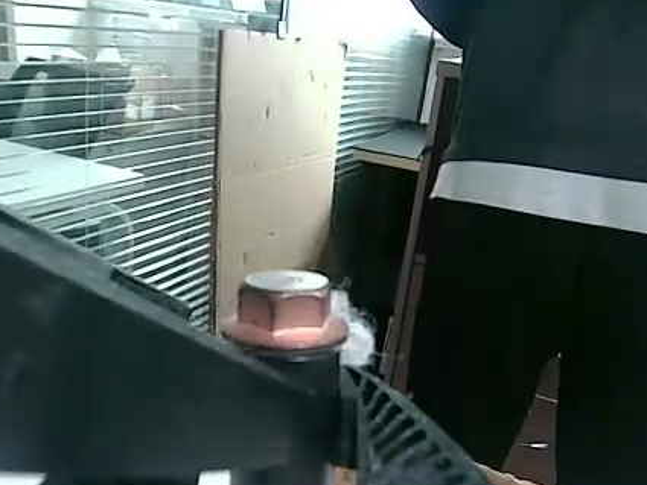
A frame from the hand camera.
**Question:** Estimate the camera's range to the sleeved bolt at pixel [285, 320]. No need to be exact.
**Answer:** It's about 5 in away.

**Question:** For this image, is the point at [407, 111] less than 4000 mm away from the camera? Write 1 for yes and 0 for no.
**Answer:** 1

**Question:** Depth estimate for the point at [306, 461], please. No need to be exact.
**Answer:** 5 in from the camera.

